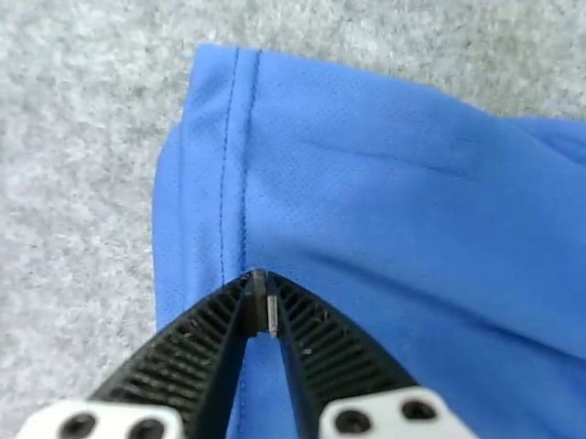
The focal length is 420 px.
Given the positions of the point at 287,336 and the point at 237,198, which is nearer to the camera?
the point at 287,336

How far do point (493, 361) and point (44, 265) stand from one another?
152mm

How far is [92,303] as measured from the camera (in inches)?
5.40

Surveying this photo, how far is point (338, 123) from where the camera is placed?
133 millimetres

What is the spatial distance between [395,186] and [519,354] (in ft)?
0.23

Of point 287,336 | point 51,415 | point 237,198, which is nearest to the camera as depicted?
point 51,415

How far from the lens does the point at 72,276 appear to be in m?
0.14

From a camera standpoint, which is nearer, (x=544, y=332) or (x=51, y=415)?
(x=51, y=415)

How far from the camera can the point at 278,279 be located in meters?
0.12

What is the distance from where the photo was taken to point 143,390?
81 mm

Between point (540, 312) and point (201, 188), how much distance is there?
0.12 metres

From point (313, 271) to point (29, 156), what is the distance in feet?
0.32

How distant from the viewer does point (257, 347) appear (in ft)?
0.44

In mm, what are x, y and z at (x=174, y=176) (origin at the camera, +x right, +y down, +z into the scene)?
(-35, -12, 134)

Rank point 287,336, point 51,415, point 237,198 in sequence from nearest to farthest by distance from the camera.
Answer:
point 51,415 < point 287,336 < point 237,198

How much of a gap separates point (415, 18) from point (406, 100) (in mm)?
31

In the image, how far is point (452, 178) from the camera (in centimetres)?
13.7

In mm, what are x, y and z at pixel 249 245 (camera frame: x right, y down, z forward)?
(-11, 10, 133)

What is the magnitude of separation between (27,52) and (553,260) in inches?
7.21

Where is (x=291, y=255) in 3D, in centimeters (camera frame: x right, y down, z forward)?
(0.3, 1.3, 13.5)

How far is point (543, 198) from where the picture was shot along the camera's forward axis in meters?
0.14

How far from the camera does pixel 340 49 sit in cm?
13.9
